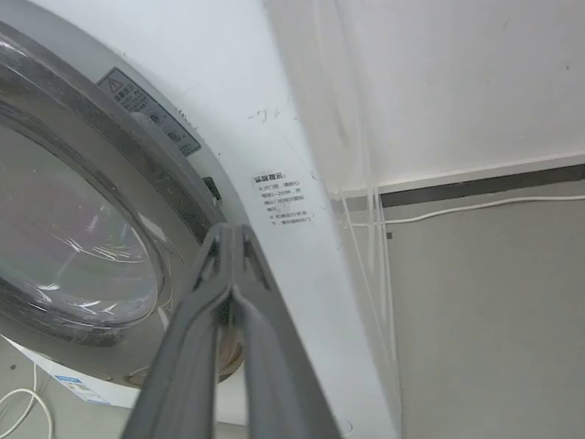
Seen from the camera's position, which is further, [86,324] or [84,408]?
[84,408]

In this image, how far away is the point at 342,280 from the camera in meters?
0.304

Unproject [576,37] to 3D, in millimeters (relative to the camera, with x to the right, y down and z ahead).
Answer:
(453, -293, 647)

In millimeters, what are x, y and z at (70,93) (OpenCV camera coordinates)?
(-116, -67, 172)

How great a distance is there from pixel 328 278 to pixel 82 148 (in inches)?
8.14

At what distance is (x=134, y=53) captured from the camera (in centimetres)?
19.9

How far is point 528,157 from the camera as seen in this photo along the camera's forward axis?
794mm

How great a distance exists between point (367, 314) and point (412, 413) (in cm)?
33.0

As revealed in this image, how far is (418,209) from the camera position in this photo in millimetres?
893

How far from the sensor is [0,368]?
88.2cm

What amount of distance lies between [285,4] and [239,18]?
4.1cm

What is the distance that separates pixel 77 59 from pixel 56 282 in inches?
13.48

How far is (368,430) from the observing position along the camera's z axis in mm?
500

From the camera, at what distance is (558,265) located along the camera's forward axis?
69.8 cm

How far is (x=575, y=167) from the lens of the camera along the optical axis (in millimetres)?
792

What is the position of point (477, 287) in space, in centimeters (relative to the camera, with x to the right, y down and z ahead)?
(32.2, 12.1, 70.9)

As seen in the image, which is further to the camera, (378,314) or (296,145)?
(378,314)

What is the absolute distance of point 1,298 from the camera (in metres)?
0.416

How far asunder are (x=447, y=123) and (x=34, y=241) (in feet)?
2.457

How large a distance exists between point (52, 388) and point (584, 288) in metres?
1.077

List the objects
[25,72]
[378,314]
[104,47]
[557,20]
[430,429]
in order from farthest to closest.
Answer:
1. [557,20]
2. [430,429]
3. [378,314]
4. [104,47]
5. [25,72]

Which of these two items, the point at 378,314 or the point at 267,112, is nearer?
the point at 267,112

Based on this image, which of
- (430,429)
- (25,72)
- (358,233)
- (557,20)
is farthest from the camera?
(557,20)
